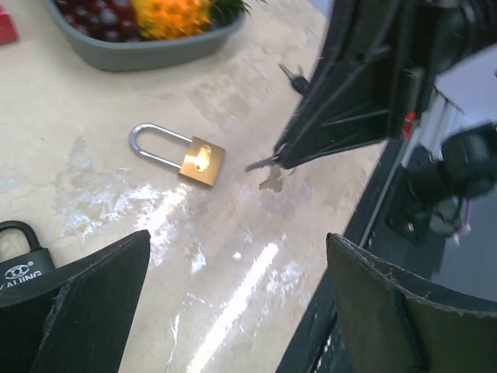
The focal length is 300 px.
[request] Where is the brass padlock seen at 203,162 vertically in the frame compared to the dark tray seen at 106,56, up or down?
[reply] down
[request] Which way sideways should the dark tray seen at 106,56 move so that it sits halfway across the photo horizontally?
[reply] right
[request] If the key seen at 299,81 were picked up and set down at the brass padlock, which way would it have moved across the image: left or right?
[reply] left
[request] To reach the key in this image, which way should the brass padlock go vertically?
[reply] up
